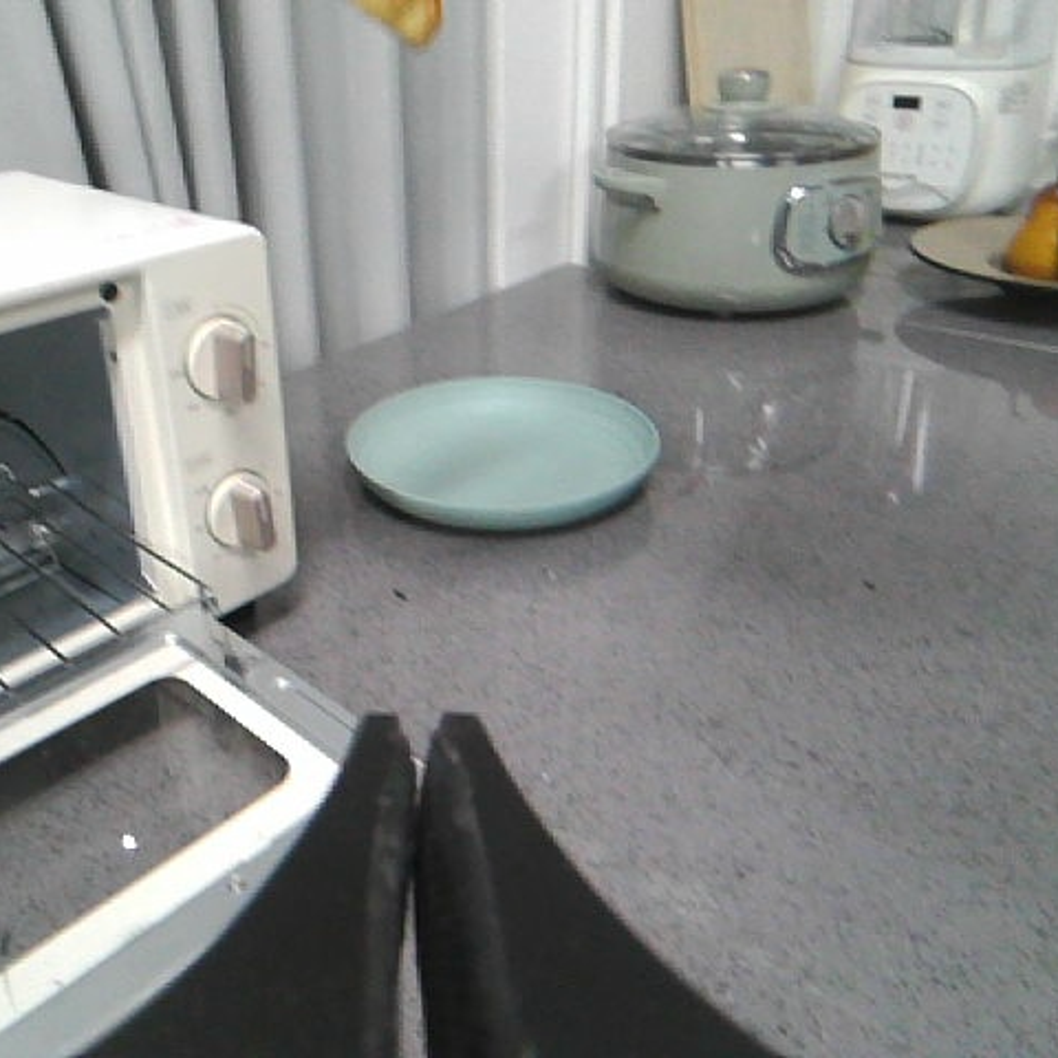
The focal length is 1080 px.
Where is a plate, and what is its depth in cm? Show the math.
Location: (497, 450)
Endpoints: (349, 454), (657, 454)
Span in the image = 657 - 349 = 308 px
Real span: about 19.4 cm
Depth = focal length * real span / span in the image = 1080 * 19.4 / 308 = 68.0 cm
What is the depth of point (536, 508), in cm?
60.9
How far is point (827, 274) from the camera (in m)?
0.911
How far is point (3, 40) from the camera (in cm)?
66.3
